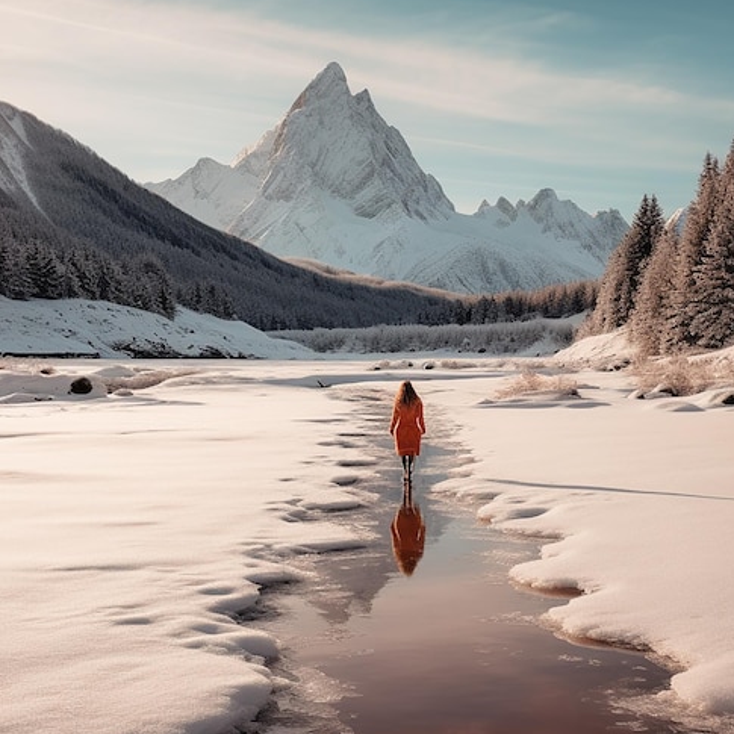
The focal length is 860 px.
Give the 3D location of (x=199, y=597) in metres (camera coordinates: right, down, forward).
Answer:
(-1.37, 1.88, 7.03)

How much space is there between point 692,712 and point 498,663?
1349 mm

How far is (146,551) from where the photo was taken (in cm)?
855

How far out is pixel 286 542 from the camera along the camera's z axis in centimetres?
938

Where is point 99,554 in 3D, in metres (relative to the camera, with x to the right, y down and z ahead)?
(-2.59, 1.82, 8.37)

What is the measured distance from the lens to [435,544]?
32.1 feet

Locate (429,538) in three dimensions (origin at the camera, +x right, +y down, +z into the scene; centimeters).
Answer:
(73, 202, 1012)

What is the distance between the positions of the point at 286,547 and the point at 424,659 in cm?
344

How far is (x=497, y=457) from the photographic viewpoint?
1678cm

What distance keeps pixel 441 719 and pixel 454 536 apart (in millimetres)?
5303

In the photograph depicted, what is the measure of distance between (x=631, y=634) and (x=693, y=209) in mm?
59344

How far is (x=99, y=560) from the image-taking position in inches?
319

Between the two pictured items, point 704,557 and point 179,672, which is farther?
point 704,557

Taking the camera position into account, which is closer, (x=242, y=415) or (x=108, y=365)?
(x=242, y=415)

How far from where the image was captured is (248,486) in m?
13.0

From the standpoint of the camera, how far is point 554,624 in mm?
6703

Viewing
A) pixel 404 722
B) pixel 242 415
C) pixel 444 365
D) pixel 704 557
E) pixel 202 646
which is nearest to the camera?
pixel 404 722

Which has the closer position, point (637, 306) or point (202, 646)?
point (202, 646)

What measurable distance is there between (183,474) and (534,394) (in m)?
21.2

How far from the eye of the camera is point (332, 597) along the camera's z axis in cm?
761

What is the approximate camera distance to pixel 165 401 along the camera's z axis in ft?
115

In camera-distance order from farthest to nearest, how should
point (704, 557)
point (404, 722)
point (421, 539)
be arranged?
point (421, 539), point (704, 557), point (404, 722)

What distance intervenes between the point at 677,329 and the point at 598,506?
1812 inches
